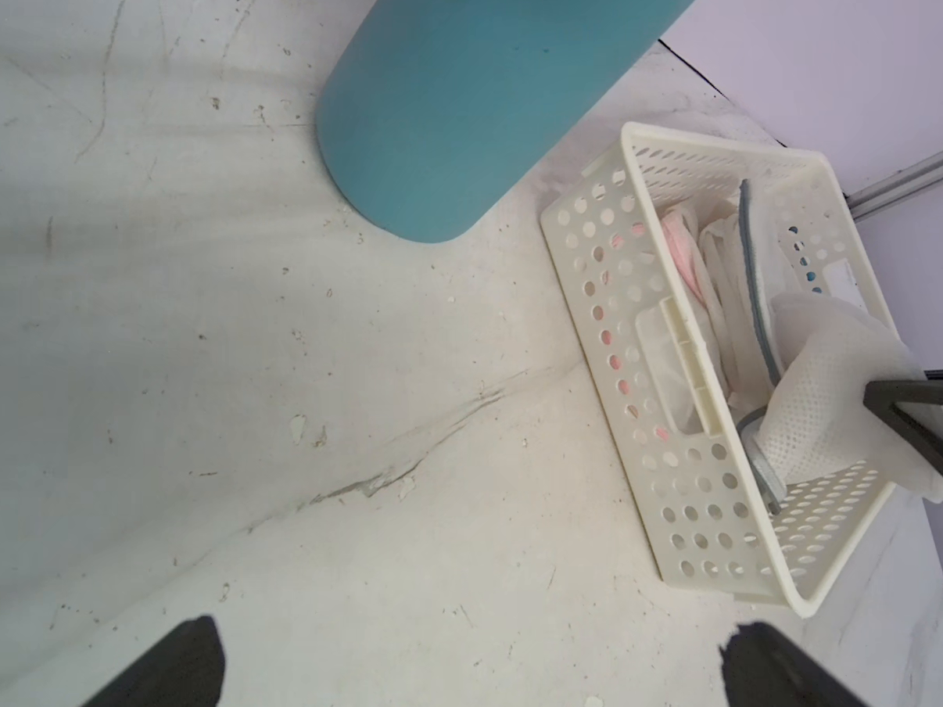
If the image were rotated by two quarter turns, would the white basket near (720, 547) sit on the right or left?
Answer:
Left.
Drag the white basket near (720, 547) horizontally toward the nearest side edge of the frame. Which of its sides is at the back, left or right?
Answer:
Left.
